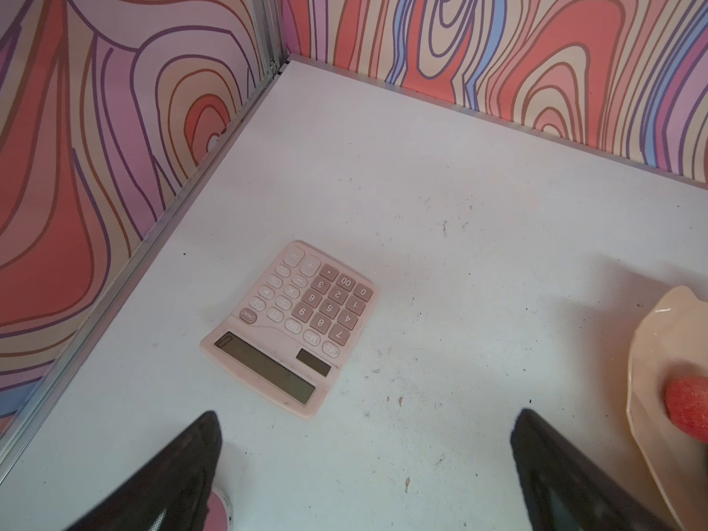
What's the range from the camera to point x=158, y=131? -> About 37.5 centimetres from the camera.
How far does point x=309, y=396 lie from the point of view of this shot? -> Roughly 26.1 centimetres from the viewpoint.
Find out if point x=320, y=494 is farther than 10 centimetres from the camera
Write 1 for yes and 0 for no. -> 1
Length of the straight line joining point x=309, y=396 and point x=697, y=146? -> About 63.3 centimetres, straight-line.
